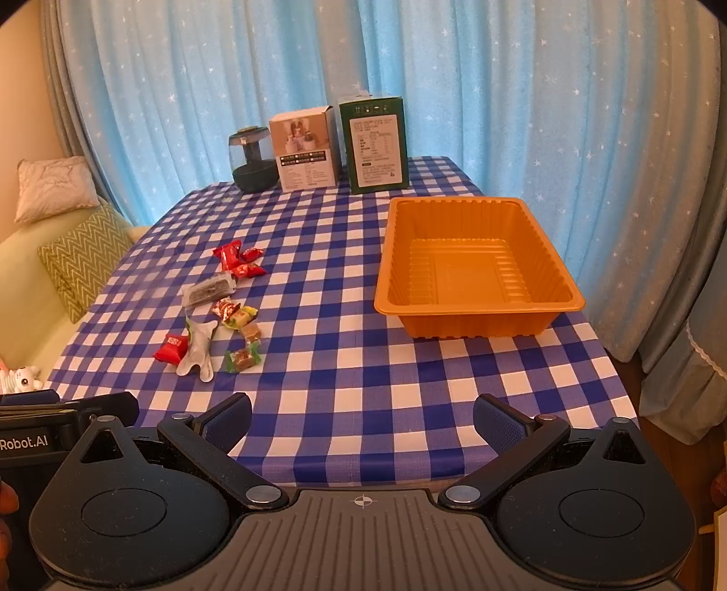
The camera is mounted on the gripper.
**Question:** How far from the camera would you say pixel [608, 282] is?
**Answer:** About 105.5 cm from the camera.

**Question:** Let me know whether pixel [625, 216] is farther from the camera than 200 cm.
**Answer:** no

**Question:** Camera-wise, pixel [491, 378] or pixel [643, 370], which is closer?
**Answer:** That would be pixel [491, 378].

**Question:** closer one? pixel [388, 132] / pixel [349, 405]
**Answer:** Pixel [349, 405] is nearer the lens.

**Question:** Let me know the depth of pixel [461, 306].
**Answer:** Around 31.2 cm.

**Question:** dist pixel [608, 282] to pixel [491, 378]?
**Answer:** roughly 112.0 cm

